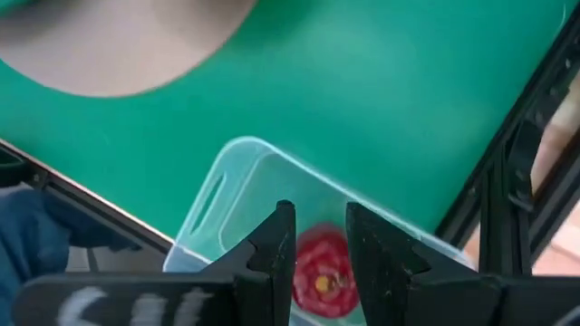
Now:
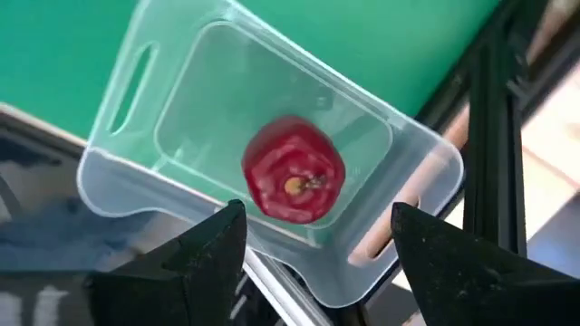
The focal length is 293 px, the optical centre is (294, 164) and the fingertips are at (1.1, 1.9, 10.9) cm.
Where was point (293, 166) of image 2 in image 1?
[322, 266]
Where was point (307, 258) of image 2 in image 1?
out of view
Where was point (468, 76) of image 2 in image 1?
[480, 187]
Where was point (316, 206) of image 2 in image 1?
[343, 303]
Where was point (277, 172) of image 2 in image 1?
[309, 272]
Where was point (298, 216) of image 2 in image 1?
[328, 311]
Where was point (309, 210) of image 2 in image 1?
[337, 306]
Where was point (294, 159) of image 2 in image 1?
[323, 261]
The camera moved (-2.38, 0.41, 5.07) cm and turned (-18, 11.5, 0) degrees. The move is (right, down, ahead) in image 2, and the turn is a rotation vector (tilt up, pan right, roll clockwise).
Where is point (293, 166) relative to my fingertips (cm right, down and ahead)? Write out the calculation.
Same point in image 1: (322, 266)
Lens distortion: small
With the camera's turn undone = (322, 266) rotated by (18, -11.5, 0) degrees = (263, 170)
Parallax in x = 263 - 293 = -30 px
Pixels from centre = 263 - 294 = -31 px
Depth = (focal length * move right - pixels from centre * move ahead) / parallax = (293 * (-2.38) - (-31) * 5.07) / (-30) = (-697.34 - (-157.17)) / (-30) = -540.17 / (-30) = 18.0 cm
Right of the camera = (x - centre x) * depth / focal length = (293 - 294) * 18.0 / 293 = -0.1 cm
Down from the camera = (y - centre y) * depth / focal length = (166 - 164) * 18.0 / 293 = 0.1 cm
Offset = (right, down, depth) - fingertips = (-0.1, 0.1, 18.0) - (1.1, 1.9, 10.9) = (-1.2, -1.8, 7.1) cm
Would the fingertips close on that exact spot? no
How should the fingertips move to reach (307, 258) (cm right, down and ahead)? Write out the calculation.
Same point in image 1: out of view, so can't triangulate
Depth by eye: about 24.0 cm
Right of the camera = (x - centre x) * depth / focal length = (307 - 294) * 24.0 / 293 = 1.1 cm
Down from the camera = (y - centre y) * depth / focal length = (258 - 164) * 24.0 / 293 = 7.7 cm
Offset = (right, down, depth) - fingertips = (1.1, 7.7, 24.0) - (1.1, 1.9, 10.9) = (0.0, 5.8, 13.1) cm
Would the fingertips close on that exact spot? no
